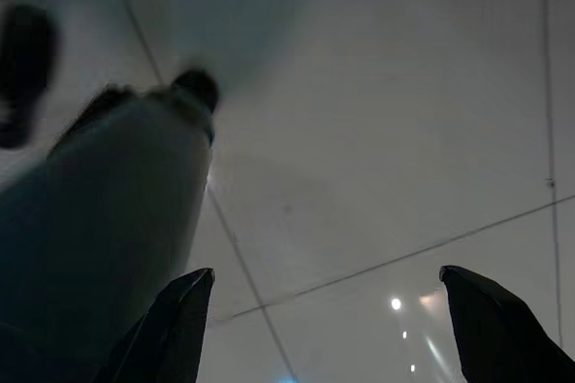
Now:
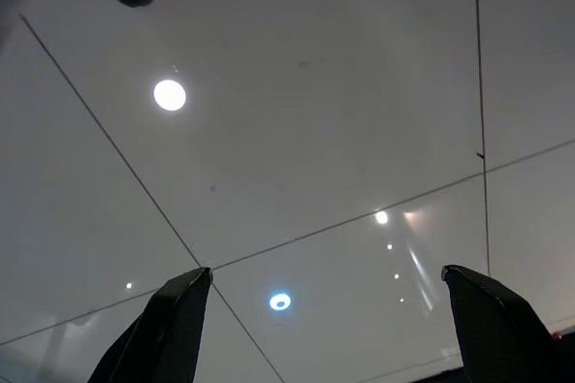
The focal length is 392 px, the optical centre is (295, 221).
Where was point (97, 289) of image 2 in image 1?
hidden
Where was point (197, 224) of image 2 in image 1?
[307, 226]
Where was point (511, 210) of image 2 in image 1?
out of view
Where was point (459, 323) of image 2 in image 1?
on the gripper
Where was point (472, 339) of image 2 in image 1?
on the gripper
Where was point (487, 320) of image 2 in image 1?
on the gripper
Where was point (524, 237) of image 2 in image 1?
out of view
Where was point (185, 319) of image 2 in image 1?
on the gripper
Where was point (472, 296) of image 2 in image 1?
on the gripper
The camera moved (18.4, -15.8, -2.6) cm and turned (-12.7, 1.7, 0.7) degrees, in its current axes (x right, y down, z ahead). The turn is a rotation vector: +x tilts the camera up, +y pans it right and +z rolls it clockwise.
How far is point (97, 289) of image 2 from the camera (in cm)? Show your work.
In image 1: hidden, so can't triangulate
Estimated depth: about 79.3 cm
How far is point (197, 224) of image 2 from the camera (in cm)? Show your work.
In image 1: (307, 226)
Lens distortion: small
Corrected for the turn = (307, 226) rotated by (12.7, -1.7, -0.7) degrees = (295, 138)
Shift in x = 295 - 197 = 98 px
Pixels from centre = 295 - 295 = 0 px
Depth = (focal length * move right - pixels from centre * move ahead) / shift = (392 * 18.4 - 0 * (-2.6)) / 98 = (7212.8 - 0) / 98 = 7212.8 / 98 = 73.6 cm
